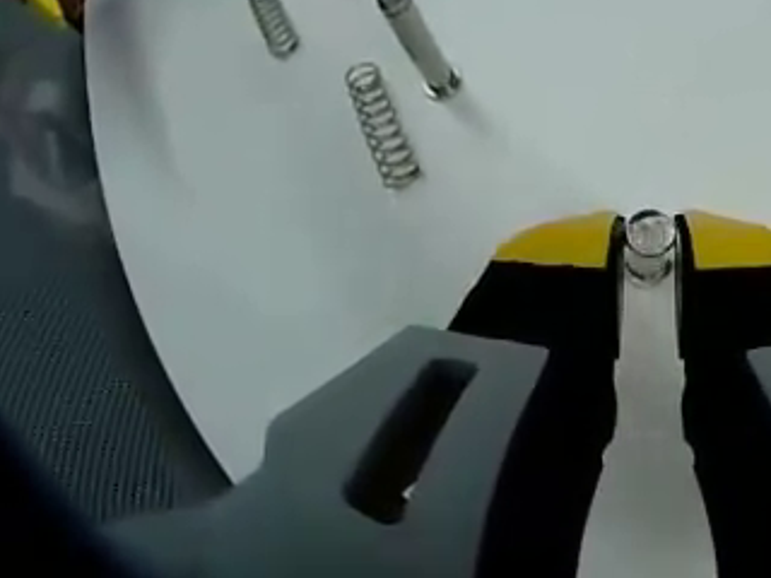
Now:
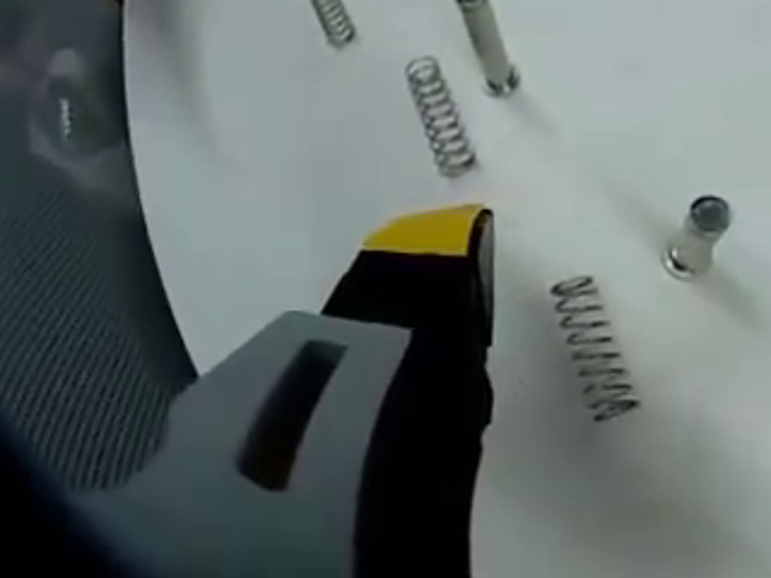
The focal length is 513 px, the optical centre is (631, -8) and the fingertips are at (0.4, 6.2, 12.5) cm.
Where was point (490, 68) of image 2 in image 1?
[428, 72]
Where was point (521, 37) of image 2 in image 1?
[462, 34]
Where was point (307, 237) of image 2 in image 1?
[267, 256]
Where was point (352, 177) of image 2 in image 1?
[306, 191]
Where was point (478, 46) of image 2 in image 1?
[411, 52]
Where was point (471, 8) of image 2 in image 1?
[396, 13]
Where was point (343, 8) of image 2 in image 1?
[285, 17]
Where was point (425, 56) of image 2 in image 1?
[364, 63]
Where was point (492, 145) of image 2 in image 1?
[436, 153]
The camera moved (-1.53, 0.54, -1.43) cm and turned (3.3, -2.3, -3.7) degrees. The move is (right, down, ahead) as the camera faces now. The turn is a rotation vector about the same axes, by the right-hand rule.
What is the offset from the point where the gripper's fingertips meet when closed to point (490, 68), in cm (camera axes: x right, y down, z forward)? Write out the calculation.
Match in image 1: (428, 72)
Lens distortion: too large to triangulate
Depth: about 19.7 cm
Right of the camera: about -5.6 cm
Down from the camera: about 3.0 cm
Offset = (right, down, depth) - fingertips = (-5.6, 3.0, 19.7) - (0.4, 6.2, 12.5) = (-6.0, -3.2, 7.2) cm
Would the fingertips close on that exact spot? no
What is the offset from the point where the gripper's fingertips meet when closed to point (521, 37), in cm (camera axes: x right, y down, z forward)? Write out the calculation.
Match in image 1: (462, 34)
Lens distortion: too large to triangulate
Depth: about 22.8 cm
Right of the camera = (x - centre x) * depth / focal length = (521 - 631) * 22.8 / 513 = -4.9 cm
Down from the camera = (y - centre y) * depth / focal length = (37 - (-8)) * 22.8 / 513 = 2.0 cm
Offset = (right, down, depth) - fingertips = (-4.9, 2.0, 22.8) - (0.4, 6.2, 12.5) = (-5.3, -4.2, 10.3) cm
Would the fingertips close on that exact spot? no
